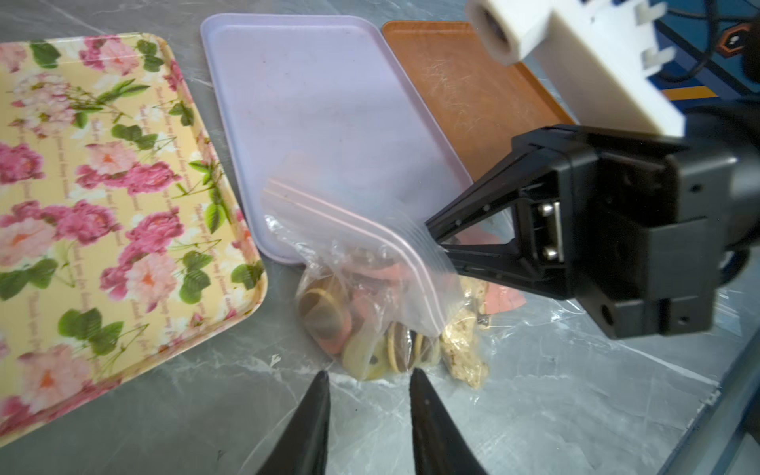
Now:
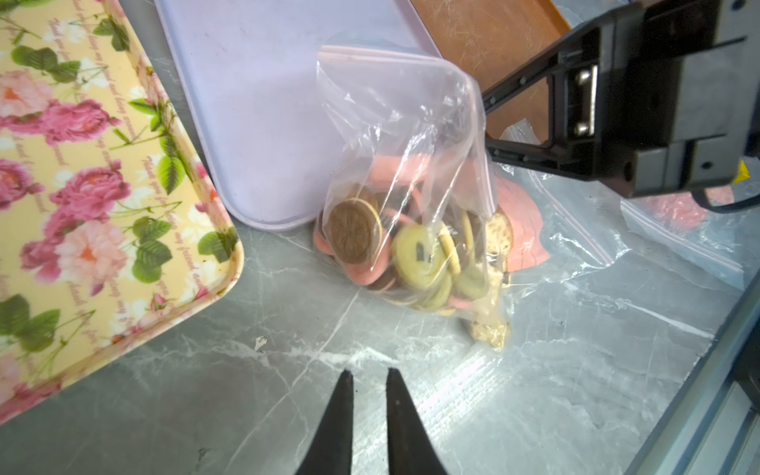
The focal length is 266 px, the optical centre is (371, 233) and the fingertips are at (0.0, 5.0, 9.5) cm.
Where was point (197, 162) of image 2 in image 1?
[236, 208]
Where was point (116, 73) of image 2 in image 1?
[182, 142]
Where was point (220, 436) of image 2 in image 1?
[236, 440]
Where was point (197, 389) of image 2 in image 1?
[221, 396]
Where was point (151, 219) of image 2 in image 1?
[197, 252]
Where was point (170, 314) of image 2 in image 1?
[205, 330]
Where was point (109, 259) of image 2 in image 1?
[163, 283]
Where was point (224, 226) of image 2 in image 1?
[253, 259]
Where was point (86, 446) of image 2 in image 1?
[129, 439]
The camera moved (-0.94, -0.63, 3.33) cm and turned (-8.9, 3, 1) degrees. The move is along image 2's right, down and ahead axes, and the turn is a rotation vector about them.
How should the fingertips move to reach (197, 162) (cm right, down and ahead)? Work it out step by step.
In image 1: (236, 208)
Lens distortion: small
Corrected for the turn = (236, 208) rotated by (8.9, -3, -1) degrees = (213, 167)
Disparity in x = 213 - 197 = 16 px
Pixels from centre = 213 - 371 = -158 px
Depth = (focal length * move right - pixels from centre * move ahead) / disparity = (266 * (-0.94) - (-158) * 3.33) / 16 = (-250.04 - (-526.14)) / 16 = 276.1 / 16 = 17.3 cm
Right of the camera ≈ -11.4 cm
Down from the camera ≈ -4.3 cm
Offset = (right, down, depth) - fingertips = (-11.4, -4.3, 17.3) - (0.0, 5.0, 9.5) = (-11.4, -9.3, 7.8) cm
Between the fingers? no
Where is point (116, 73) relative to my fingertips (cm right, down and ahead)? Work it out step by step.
In image 1: (182, 142)
Lens distortion: small
Corrected for the turn = (182, 142) rotated by (8.9, -3, -1) degrees = (144, 92)
Disparity in x = 144 - 116 = 28 px
Pixels from centre = 144 - 371 = -227 px
Depth = (focal length * move right - pixels from centre * move ahead) / disparity = (266 * (-0.94) - (-227) * 3.33) / 28 = (-250.04 - (-755.91)) / 28 = 505.87 / 28 = 18.1 cm
Right of the camera ≈ -17.4 cm
Down from the camera ≈ -10.2 cm
Offset = (right, down, depth) - fingertips = (-17.4, -10.2, 18.1) - (0.0, 5.0, 9.5) = (-17.4, -15.2, 8.6) cm
Between the fingers? no
